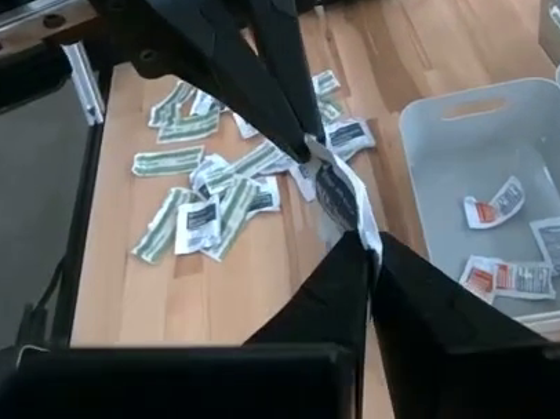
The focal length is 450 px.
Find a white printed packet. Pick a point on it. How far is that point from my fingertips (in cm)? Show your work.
Where the fingertips would meet: at (372, 246), depth: about 10.9 cm
White printed packet: at (197, 234), depth: about 44.7 cm
Forward = object depth - fingertip depth = 44.7 - 10.9 = 33.8 cm
Right of the fingertips: about -14.2 cm
Down from the fingertips: about 4.6 cm
Distance = sqrt(forward^2 + right^2 + down^2) = sqrt(33.8^2 + (-14.2)^2 + 4.6^2) = 36.9 cm
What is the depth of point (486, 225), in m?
0.392
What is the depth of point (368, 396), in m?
0.340
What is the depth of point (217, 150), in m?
0.508
